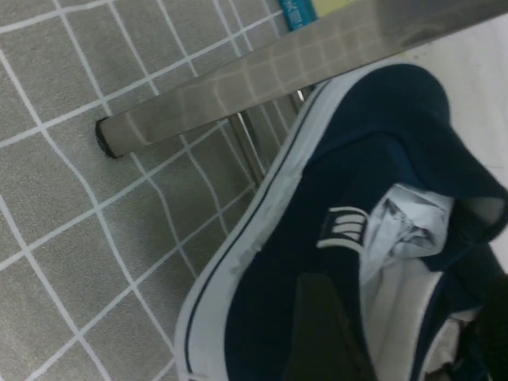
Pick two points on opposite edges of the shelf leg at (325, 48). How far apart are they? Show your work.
Actual size ≈ 2.0 cm
Edge pixels: (315, 21), (335, 75)
Size in the image = √((335 - 315)² + (75 - 21)²) = 58 px
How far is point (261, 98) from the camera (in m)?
0.187
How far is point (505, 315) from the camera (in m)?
0.106
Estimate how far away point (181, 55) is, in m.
0.316
